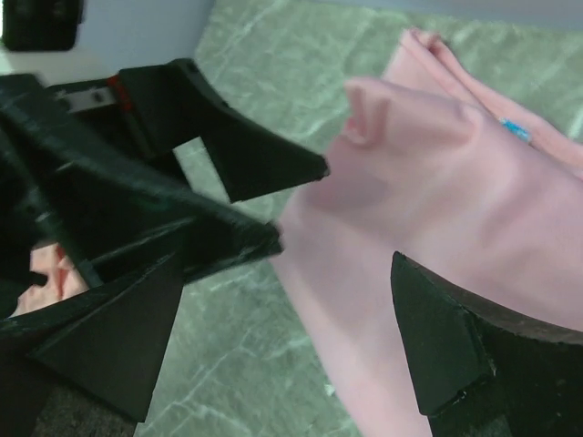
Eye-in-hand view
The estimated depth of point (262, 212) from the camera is 37.7 centimeters.
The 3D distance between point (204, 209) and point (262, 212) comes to 23.8 centimeters.
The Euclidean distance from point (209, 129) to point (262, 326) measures 20.1 centimeters.
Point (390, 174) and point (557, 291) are 13.2 centimeters apart.
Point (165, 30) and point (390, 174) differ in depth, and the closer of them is point (390, 174).
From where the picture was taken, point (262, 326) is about 34.7 centimeters away.
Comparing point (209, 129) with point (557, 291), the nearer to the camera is point (557, 291).
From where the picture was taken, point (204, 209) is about 13.9 centimeters away.
